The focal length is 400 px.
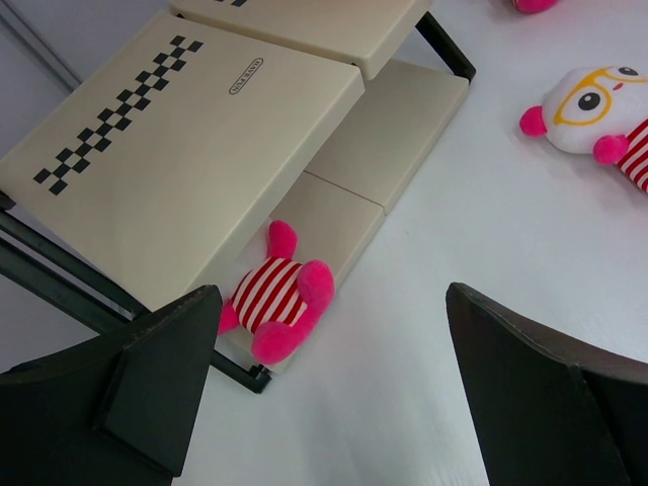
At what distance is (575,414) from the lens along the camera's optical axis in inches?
2.75

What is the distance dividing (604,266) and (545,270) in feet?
0.20

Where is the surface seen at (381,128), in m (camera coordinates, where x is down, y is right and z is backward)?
(-0.157, 0.071, -0.537)

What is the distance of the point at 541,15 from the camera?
60.2cm

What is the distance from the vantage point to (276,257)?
411 mm

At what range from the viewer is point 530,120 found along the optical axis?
48.7 cm

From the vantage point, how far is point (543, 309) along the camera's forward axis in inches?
16.38

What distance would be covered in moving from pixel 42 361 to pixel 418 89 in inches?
22.24

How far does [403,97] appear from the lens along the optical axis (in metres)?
0.55

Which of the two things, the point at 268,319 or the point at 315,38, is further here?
the point at 268,319

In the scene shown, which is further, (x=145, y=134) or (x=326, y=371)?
(x=326, y=371)

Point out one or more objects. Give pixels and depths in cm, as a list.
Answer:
- magenta striped doll (278, 294): 38.4 cm

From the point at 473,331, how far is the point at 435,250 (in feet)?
1.17

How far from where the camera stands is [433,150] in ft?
1.74

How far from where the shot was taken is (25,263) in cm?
21.8

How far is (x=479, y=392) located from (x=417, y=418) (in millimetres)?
311

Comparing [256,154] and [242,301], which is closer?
[256,154]

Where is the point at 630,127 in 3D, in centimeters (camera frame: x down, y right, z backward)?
(-12.5, 32.4, -42.1)
